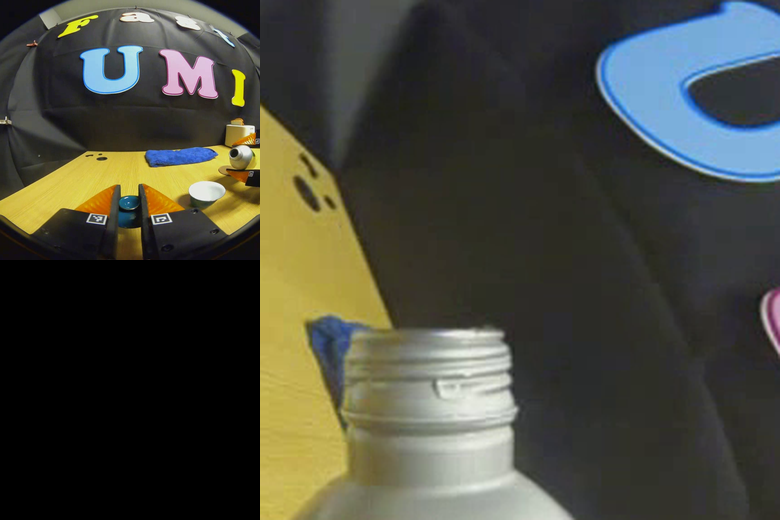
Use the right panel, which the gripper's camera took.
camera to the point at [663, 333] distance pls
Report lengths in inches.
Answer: 19.9
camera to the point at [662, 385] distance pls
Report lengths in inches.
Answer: 19.4
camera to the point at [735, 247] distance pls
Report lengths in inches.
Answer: 20.0
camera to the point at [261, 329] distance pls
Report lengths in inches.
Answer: 11.9
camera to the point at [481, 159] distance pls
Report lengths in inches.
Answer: 24.4
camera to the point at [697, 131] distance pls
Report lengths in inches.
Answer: 21.4
